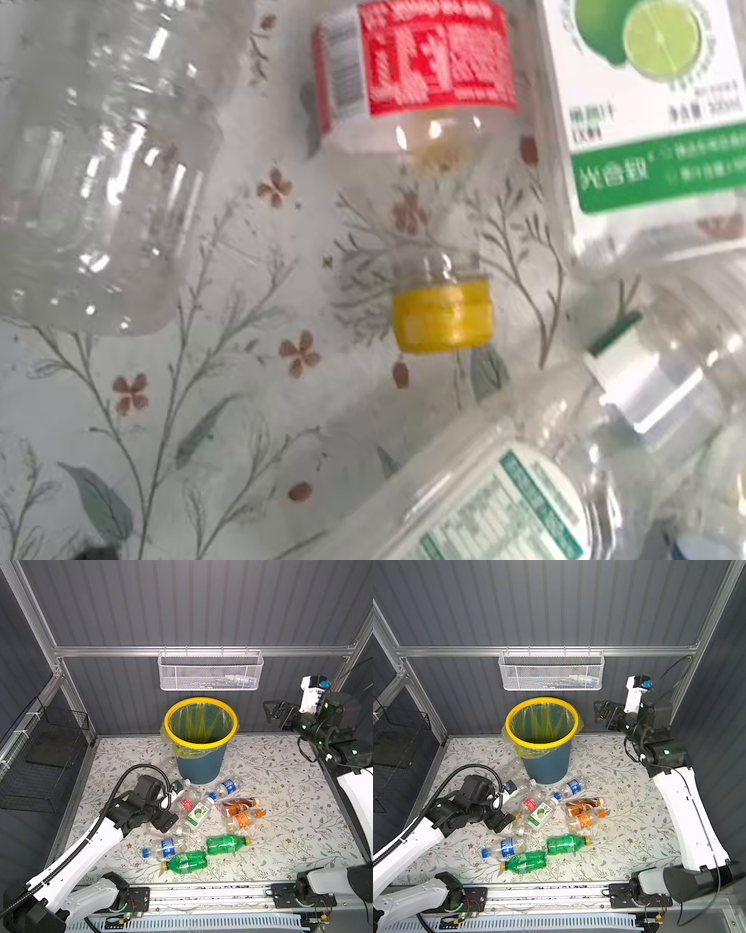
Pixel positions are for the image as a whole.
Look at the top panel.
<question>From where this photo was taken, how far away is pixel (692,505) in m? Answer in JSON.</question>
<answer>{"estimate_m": 0.21}</answer>
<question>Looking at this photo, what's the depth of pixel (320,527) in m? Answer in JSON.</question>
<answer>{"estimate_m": 0.27}</answer>
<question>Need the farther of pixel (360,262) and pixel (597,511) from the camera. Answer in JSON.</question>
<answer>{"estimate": "pixel (360,262)"}</answer>
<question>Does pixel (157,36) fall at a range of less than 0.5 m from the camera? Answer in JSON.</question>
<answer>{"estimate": true}</answer>
